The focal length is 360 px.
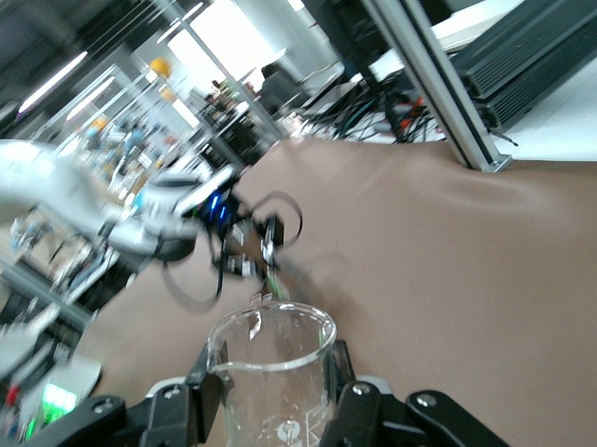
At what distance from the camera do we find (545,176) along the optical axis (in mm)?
453

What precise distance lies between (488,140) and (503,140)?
83 millimetres

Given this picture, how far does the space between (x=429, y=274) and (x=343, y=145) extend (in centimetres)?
64.3

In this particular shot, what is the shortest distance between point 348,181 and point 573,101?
1.423 ft

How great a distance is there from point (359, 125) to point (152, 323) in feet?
2.764

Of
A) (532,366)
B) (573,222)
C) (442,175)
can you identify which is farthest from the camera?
(442,175)

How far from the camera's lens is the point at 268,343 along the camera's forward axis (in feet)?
0.545

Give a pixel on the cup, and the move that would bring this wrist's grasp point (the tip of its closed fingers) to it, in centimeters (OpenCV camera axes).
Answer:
[273, 372], offset (0.1, -0.8, -3.8)

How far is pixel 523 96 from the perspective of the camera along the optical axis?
59.0 centimetres

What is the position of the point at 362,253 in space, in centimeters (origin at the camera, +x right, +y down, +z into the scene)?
(10.2, 4.8, 59.7)

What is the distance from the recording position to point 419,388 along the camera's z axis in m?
0.364

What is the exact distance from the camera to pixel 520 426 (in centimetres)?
28.6

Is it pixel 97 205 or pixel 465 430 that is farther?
pixel 97 205

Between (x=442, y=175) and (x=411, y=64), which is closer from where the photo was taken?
(x=411, y=64)

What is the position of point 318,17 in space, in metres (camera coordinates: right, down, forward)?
(0.054, -0.640, 1.103)

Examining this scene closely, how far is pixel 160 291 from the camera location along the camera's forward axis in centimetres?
118.0

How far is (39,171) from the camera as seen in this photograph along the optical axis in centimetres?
52.9

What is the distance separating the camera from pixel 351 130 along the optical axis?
3.677 ft
